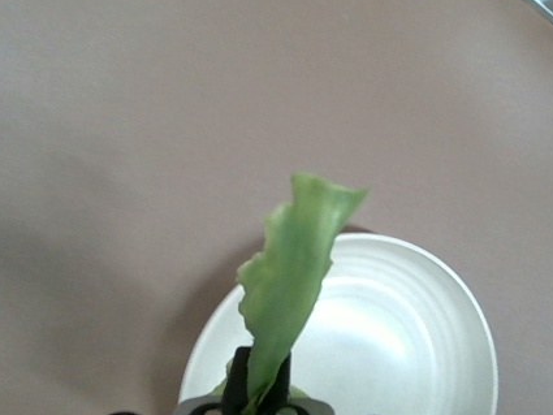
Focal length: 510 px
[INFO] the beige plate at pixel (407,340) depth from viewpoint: 317 mm
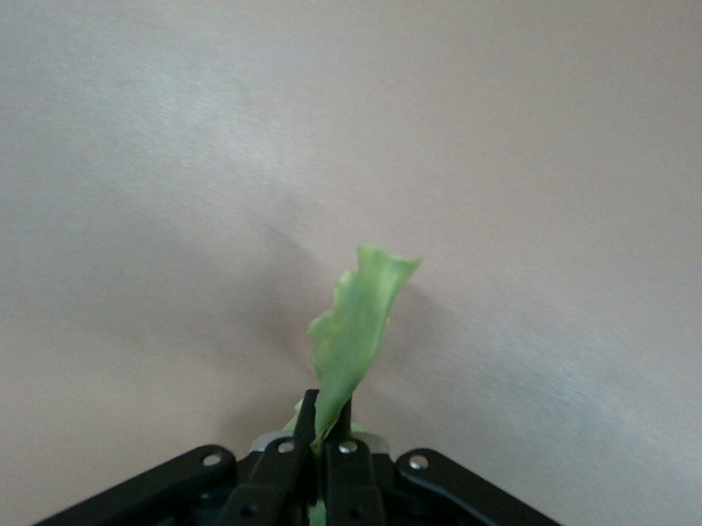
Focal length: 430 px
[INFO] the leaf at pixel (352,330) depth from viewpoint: 131 mm
